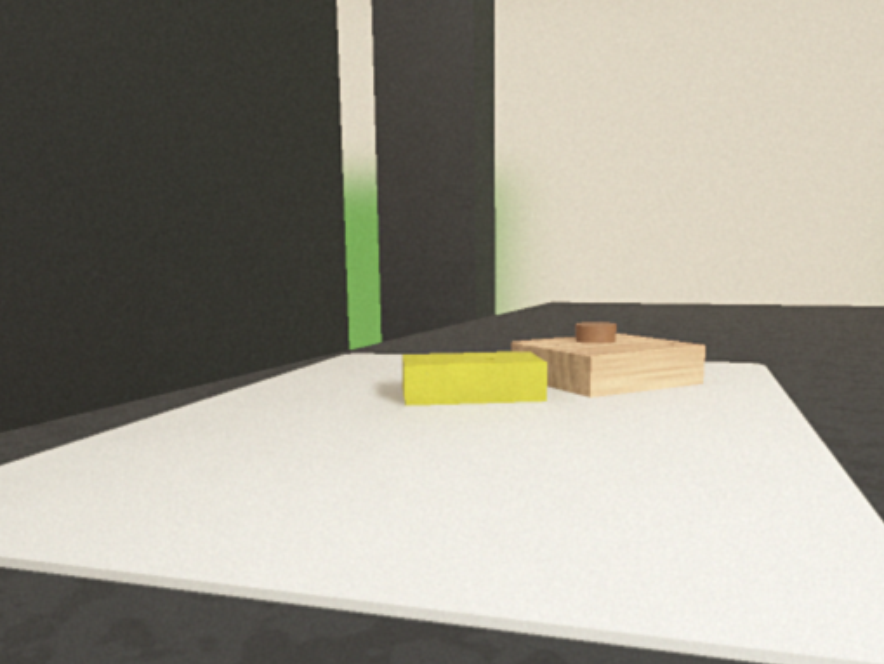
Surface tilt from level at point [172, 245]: 90 deg
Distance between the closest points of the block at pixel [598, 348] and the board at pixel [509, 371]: 0.009m
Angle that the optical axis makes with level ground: 6 deg
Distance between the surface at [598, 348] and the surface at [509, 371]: 0.065m
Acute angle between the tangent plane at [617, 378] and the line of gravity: 0 deg
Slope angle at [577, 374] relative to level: 90 deg
